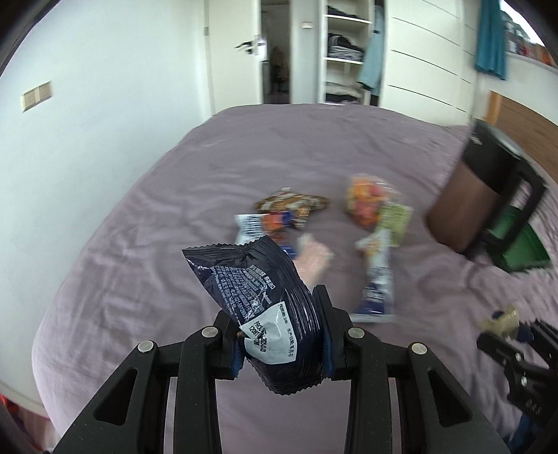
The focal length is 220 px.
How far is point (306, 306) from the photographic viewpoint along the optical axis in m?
0.077

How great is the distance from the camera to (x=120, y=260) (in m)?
0.256

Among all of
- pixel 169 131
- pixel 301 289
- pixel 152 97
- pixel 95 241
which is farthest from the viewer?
pixel 169 131

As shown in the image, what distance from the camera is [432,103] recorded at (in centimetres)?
110.7

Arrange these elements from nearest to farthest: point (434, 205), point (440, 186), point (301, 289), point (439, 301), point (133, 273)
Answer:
1. point (301, 289)
2. point (439, 301)
3. point (133, 273)
4. point (434, 205)
5. point (440, 186)

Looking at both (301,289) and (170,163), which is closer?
(301,289)

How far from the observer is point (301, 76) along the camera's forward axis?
5.005ft

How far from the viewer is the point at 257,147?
1.718 ft

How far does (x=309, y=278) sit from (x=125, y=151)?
1.229 m

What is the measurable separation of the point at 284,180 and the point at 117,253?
1.037ft

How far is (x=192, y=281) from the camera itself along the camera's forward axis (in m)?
0.234

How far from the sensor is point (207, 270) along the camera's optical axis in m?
0.080

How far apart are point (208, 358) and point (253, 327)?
0.067 ft

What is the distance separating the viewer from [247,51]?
42.62 inches

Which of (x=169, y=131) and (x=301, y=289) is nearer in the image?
(x=301, y=289)

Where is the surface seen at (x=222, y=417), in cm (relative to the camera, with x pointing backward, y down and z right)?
(-12.6, 15.8, -4.9)

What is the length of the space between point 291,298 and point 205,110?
2.115 m

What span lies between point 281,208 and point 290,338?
9.77 inches

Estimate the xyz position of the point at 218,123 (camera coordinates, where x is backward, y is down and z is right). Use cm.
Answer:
(-75.2, -40.0, -23.4)

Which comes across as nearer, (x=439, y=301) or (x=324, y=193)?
(x=439, y=301)

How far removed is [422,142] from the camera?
0.617 meters

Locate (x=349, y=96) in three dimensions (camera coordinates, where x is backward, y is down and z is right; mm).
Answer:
(-1312, -944, 501)

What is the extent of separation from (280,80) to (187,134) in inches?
147.28
